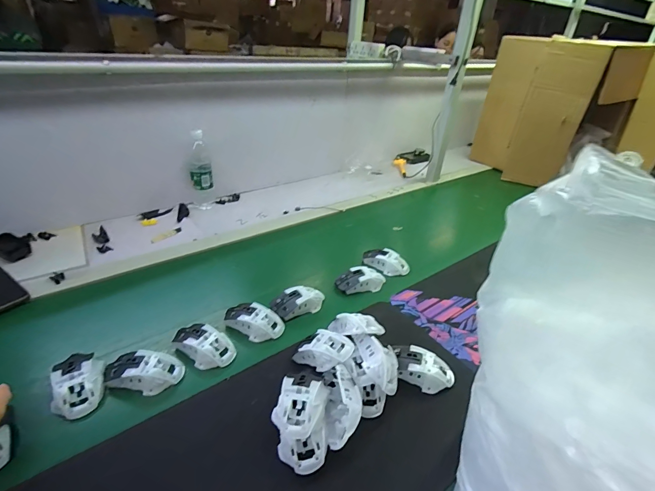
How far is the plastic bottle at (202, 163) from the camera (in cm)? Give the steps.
Edges: (195, 130), (203, 191)
Physical size ~ 17.3 cm
Apparent size = sqrt((203 - 195)**2 + (191 - 130)**2) = 62 px
Focal length ~ 350 px
Depth = focal length * physical size / apparent size = 350 * 17.3 / 62 = 97.7 cm
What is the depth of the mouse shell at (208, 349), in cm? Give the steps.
Edges: (185, 326), (226, 366)
Physical size ~ 9.8 cm
Apparent size = sqrt((226 - 185)**2 + (366 - 326)**2) = 57 px
Depth = focal length * physical size / apparent size = 350 * 9.8 / 57 = 60.2 cm
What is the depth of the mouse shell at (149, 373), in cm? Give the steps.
Edges: (106, 365), (182, 378)
Physical size ~ 12.0 cm
Apparent size = sqrt((182 - 106)**2 + (378 - 365)**2) = 77 px
Depth = focal length * physical size / apparent size = 350 * 12.0 / 77 = 54.5 cm
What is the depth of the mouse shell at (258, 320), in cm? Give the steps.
Edges: (231, 307), (279, 337)
Physical size ~ 10.6 cm
Apparent size = sqrt((279 - 231)**2 + (337 - 307)**2) = 57 px
Depth = focal length * physical size / apparent size = 350 * 10.6 / 57 = 65.1 cm
